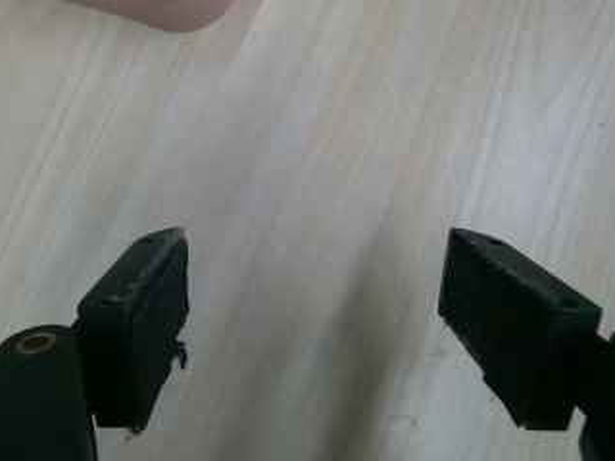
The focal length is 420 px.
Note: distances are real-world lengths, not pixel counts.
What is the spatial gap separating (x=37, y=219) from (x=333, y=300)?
101 mm

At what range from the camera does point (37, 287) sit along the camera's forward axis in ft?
0.419

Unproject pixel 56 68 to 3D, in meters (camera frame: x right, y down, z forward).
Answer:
(-0.090, -0.058, 0.142)

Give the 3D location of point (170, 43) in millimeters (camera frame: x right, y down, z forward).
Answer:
(-49, -67, 145)

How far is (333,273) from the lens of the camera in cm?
13.3

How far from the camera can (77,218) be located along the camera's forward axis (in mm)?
132

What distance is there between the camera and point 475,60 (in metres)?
0.148

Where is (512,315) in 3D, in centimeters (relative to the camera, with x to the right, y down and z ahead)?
(3.7, 1.6, 7.8)

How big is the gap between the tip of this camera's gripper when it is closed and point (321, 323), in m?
0.028

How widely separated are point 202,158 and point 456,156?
3.31 inches

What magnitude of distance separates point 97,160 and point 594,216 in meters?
0.164

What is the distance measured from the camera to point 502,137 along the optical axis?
0.468 feet

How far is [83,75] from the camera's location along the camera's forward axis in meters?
0.141

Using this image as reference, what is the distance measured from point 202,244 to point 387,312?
62 mm

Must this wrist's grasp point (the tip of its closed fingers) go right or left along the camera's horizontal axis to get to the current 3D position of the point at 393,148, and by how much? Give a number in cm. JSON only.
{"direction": "right", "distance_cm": 2.6}

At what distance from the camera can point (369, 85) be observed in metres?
0.144

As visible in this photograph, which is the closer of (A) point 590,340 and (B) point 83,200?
(A) point 590,340

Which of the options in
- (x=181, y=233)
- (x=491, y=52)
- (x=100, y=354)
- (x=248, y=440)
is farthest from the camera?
(x=491, y=52)

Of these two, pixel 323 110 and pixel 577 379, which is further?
pixel 323 110

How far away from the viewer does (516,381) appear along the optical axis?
0.077 m

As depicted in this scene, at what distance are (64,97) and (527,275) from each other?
0.150 metres

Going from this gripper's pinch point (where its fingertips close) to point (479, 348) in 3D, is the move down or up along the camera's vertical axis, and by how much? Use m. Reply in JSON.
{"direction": "down", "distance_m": 0.018}

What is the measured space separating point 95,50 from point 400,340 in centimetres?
14.4

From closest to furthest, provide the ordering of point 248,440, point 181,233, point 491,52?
point 181,233, point 248,440, point 491,52

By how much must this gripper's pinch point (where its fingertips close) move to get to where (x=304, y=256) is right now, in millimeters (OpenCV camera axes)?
(-3, 2, 20)

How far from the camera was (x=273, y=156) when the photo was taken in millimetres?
138

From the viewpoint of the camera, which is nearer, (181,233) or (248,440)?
(181,233)
